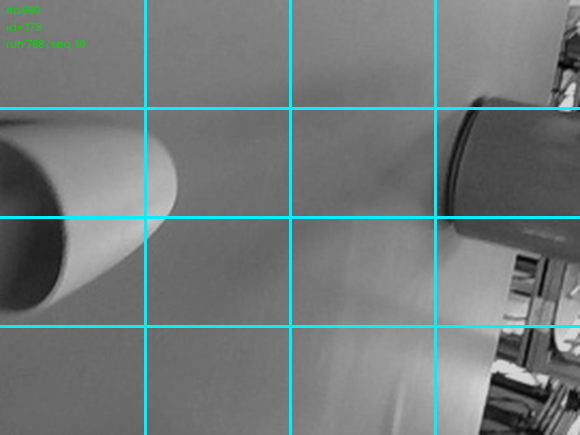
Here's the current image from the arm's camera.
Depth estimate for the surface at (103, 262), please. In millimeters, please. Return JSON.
{"answer_mm": 333}
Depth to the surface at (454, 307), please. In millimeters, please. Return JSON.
{"answer_mm": 1180}
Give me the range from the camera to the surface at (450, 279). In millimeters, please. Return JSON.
{"answer_mm": 1122}
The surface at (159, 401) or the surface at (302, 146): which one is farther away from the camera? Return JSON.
{"answer": "surface at (302, 146)"}
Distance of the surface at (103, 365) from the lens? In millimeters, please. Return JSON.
{"answer_mm": 475}
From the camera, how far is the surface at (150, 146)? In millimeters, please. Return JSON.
{"answer_mm": 380}
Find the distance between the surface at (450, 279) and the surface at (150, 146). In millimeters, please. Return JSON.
{"answer_mm": 798}
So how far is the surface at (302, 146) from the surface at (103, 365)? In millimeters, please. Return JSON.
{"answer_mm": 248}
